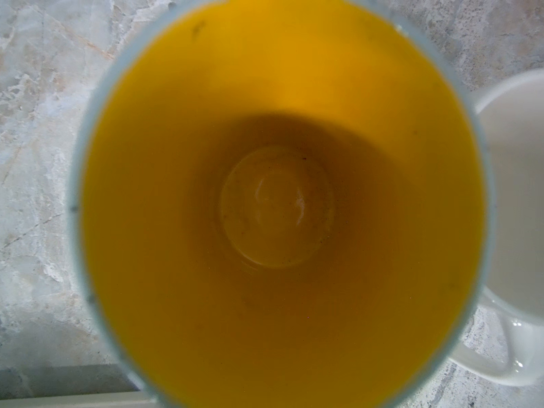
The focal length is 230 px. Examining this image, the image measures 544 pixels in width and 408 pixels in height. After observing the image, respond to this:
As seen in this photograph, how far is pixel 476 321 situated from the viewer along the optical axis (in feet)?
0.520

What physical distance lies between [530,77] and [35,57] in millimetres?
268

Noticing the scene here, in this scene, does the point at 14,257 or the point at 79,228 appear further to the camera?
the point at 14,257

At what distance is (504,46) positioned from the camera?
0.519 ft

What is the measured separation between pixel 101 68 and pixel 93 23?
29mm

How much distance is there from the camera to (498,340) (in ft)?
0.520

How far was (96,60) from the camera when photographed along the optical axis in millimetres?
162

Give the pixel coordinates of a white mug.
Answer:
(541, 198)

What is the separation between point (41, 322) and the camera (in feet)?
0.533

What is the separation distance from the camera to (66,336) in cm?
16.2

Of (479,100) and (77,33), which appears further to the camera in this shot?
(77,33)

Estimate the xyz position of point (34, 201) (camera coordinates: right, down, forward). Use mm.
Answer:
(-159, -2, 163)

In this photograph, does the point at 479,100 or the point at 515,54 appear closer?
the point at 479,100

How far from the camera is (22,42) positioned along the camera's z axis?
0.163 m

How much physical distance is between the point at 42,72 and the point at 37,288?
0.447 feet

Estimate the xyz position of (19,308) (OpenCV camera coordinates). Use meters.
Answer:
(-0.167, 0.065, 0.163)

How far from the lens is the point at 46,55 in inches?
6.39

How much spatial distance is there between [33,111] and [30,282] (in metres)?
0.108
